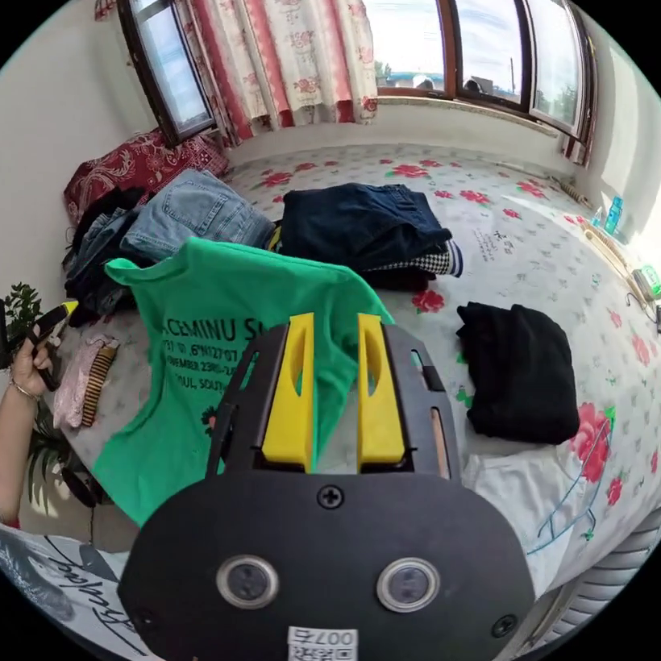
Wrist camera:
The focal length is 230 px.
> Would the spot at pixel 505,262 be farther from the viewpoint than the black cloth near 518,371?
Yes.
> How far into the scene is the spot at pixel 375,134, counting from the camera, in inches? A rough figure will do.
Roughly 45 inches.
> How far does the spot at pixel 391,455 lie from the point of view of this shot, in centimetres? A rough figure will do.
Roughly 6 centimetres.
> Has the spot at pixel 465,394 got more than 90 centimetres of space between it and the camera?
No.
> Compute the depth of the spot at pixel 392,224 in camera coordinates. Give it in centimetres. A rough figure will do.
Roughly 43 centimetres.
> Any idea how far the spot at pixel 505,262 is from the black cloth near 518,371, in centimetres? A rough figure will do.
Roughly 45 centimetres.
